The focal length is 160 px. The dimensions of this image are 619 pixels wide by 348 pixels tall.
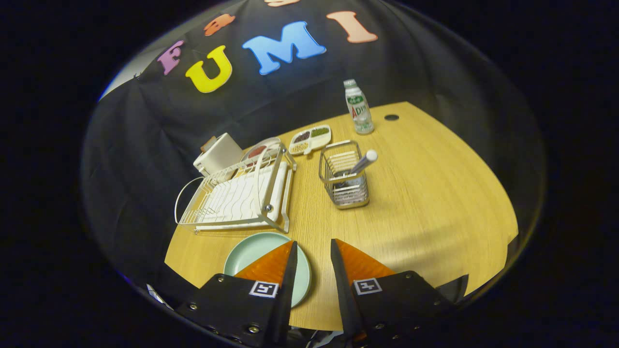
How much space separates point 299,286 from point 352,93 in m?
0.512

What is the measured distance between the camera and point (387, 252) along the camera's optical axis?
197 millimetres

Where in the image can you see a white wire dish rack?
[237, 196]

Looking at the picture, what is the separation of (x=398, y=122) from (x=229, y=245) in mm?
669

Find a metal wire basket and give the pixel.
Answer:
(345, 181)

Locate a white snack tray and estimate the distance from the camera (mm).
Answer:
(310, 139), 539 mm

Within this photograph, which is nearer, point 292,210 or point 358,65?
point 292,210

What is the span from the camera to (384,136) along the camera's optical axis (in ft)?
1.404

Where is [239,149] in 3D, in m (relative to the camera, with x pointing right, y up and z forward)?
(-0.366, 0.171, 0.695)

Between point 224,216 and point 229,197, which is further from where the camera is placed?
point 229,197

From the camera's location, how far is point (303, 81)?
1.973ft

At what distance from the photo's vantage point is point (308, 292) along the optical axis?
0.611 ft

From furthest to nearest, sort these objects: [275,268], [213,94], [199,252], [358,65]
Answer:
[213,94], [358,65], [199,252], [275,268]

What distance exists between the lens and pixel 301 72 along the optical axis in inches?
22.21

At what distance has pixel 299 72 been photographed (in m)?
0.564

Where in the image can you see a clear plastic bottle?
(359, 108)

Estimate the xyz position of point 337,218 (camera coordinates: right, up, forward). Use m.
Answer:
(0.042, -0.081, 0.286)

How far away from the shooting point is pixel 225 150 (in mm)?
597

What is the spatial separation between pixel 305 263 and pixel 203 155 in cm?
57.4

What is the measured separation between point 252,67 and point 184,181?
937 mm

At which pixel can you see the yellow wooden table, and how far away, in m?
(435, 203), 0.218 m

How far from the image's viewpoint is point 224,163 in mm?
579

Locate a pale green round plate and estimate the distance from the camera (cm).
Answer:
(251, 251), 28.1 cm
